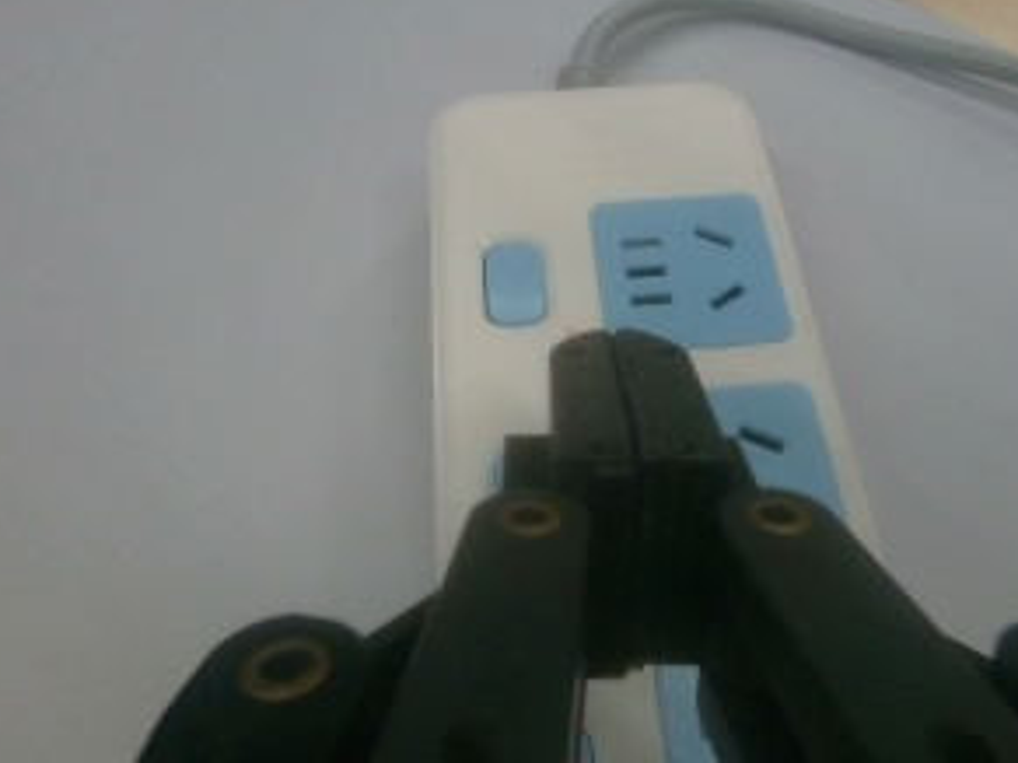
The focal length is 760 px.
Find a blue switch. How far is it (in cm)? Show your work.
Pixel: (512, 260)
Opposite edges: (484, 285), (543, 285)
Size in the image = 543 - 484 = 59 px
Real size ≈ 1.1 cm
Depth = focal length × real size / size in the image = 760 × 1.1 / 59 = 14.2 cm
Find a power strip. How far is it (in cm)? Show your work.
Pixel: (610, 229)
Opposite edges: (435, 331), (808, 313)
Size in the image = √((808 - 435)² + (331 - 313)²) = 373 px
Real size ≈ 6.9 cm
Depth = focal length × real size / size in the image = 760 × 6.9 / 373 = 14.1 cm
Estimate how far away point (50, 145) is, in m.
0.198
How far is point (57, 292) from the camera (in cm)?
17.6
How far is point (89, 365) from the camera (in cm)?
16.8
